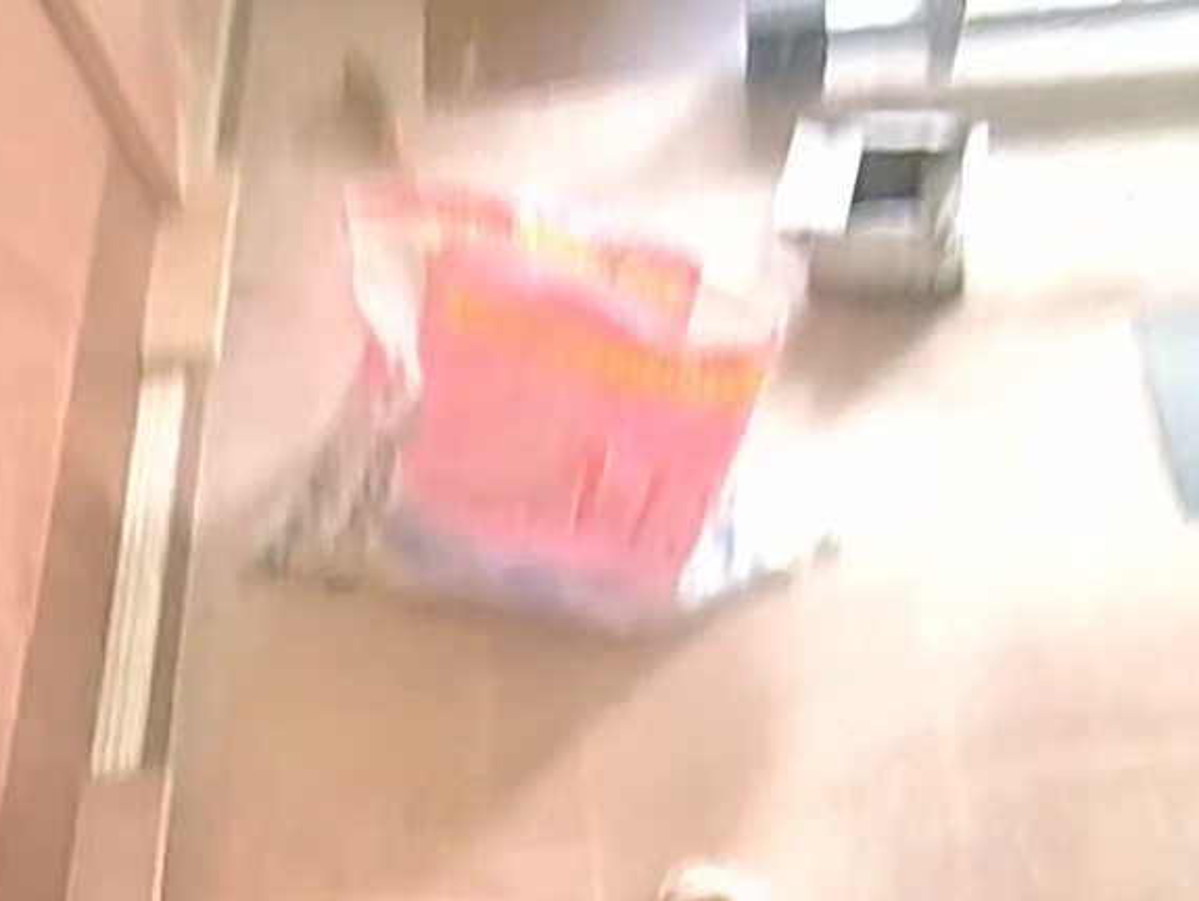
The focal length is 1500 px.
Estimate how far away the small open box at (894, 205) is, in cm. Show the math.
Edges: (773, 205), (965, 205)
Physical span ≈ 15.6 cm
Span in the image = 965 − 773 = 192 px
Depth = focal length × physical span ÷ span in the image = 1500 × 15.6 ÷ 192 = 121.9 cm
